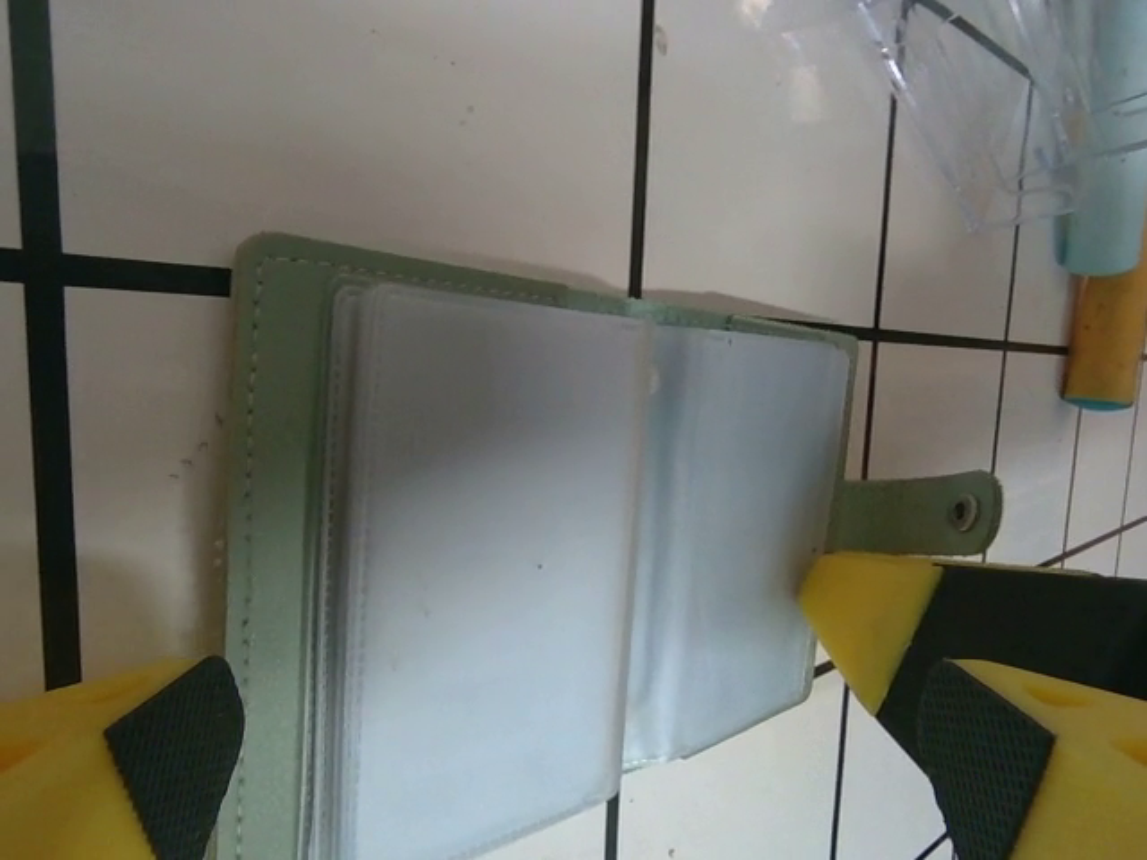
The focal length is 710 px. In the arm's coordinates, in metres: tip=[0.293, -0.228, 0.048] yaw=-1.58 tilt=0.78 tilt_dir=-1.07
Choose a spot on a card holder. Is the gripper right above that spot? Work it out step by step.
Card holder: at (448, 429)
Going straight down, the gripper lands at: (459, 625)
Gap right in the picture ≈ -0.001 m
Gap up in the picture ≈ 0.033 m
Picture right, in the arm's axes = (cos(yaw), sin(yaw)) = (cos(-1.58), sin(-1.58)) = (-0.009, -1.000)
Picture up, in the arm's axes = (-sin(yaw), cos(yaw)) = (1.000, -0.009)
Move = gap right × picture right + gap up × picture up = -0.001 × (-0.009, -1.000) + 0.033 × (1.000, -0.009) = (0.033, 0.001) m
Goal = tip + move = (0.293, -0.228) + (0.033, 0.001) = (0.326, -0.227) m
Length of the move = √(0.033² + 0.001²) = 0.033 m
Lined up (within 0.02 m)? 0.033 ≥ 0.02, so no
